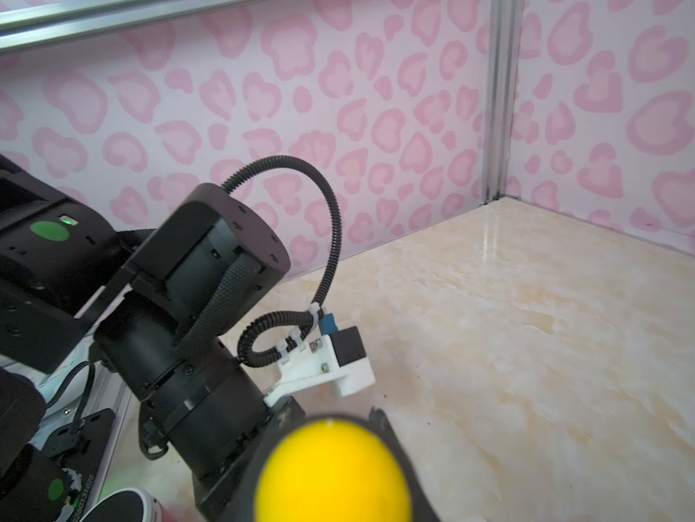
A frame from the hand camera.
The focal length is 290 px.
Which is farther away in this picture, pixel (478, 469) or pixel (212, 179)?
Pixel (212, 179)
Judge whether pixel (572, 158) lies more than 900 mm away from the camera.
No
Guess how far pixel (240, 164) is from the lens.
485 mm
